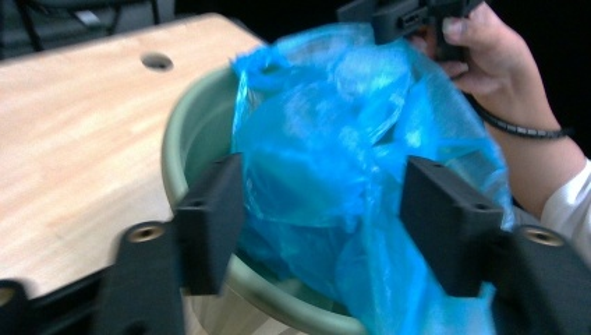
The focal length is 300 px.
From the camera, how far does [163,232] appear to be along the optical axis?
0.224ft

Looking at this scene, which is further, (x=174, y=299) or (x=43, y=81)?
(x=43, y=81)

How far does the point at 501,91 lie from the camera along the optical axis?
319 millimetres

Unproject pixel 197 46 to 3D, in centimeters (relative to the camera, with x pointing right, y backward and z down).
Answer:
(-18.6, -57.8, -23.1)

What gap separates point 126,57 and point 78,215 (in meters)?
0.296

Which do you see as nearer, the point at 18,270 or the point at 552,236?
the point at 552,236

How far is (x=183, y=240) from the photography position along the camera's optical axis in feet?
0.240

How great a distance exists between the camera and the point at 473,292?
7.6 cm

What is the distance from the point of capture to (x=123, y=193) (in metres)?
0.341

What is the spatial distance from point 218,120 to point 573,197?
428mm

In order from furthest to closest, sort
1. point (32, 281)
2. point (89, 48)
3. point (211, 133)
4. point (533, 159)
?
point (89, 48)
point (533, 159)
point (32, 281)
point (211, 133)

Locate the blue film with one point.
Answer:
[328, 173]

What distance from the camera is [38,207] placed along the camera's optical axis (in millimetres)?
301

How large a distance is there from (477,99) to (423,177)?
0.314 meters

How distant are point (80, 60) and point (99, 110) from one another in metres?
0.114

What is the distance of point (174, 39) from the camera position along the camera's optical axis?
57.0cm

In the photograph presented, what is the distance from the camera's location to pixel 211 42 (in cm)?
60.4

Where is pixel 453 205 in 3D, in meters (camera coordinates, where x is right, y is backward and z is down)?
(0.040, -0.076, 0.010)
